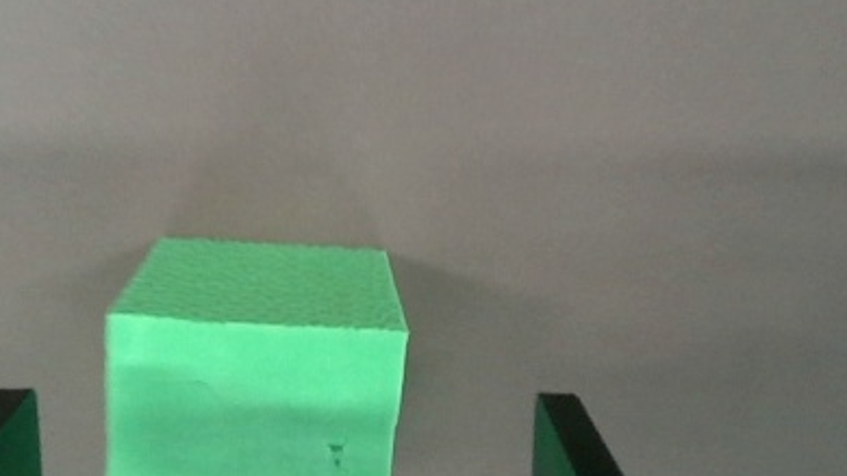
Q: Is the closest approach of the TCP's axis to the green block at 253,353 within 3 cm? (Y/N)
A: Y
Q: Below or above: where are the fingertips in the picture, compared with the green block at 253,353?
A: below
